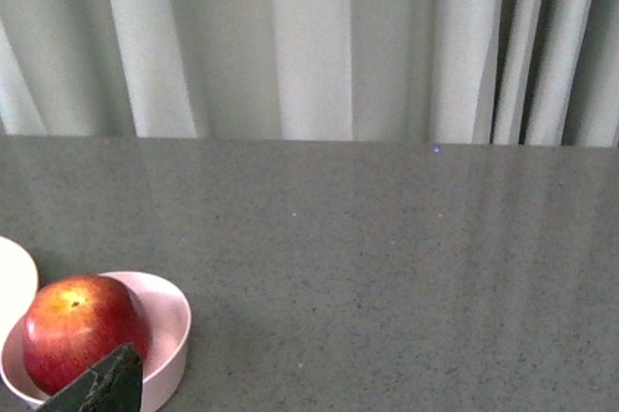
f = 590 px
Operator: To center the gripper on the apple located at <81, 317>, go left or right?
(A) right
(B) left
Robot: B
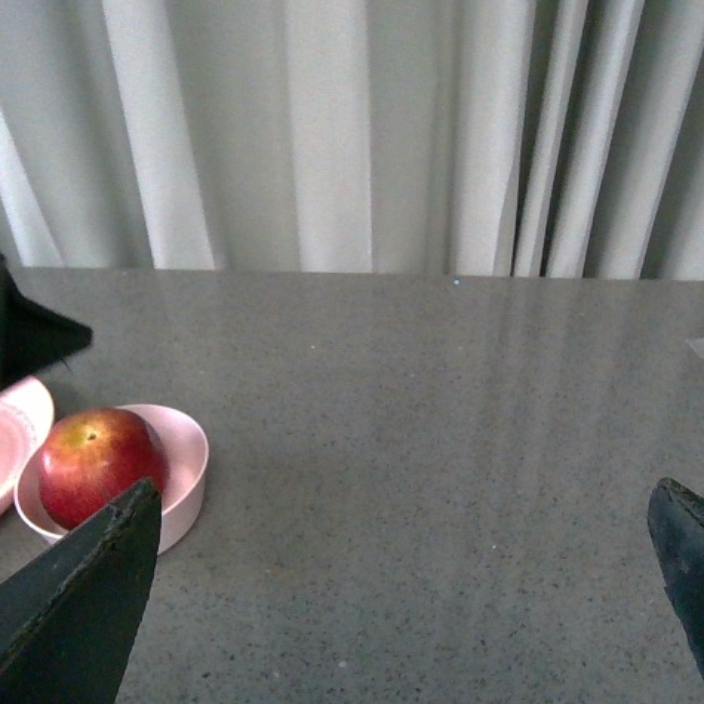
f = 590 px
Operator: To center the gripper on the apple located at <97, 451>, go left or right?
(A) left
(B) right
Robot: A
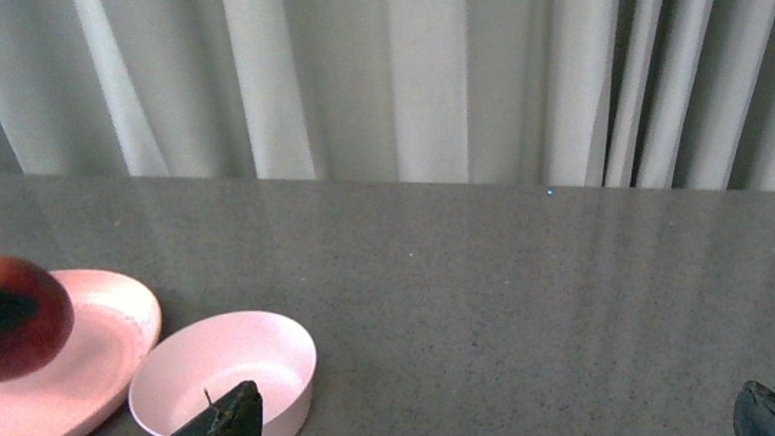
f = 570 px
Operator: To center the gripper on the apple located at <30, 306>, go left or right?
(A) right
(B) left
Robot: B
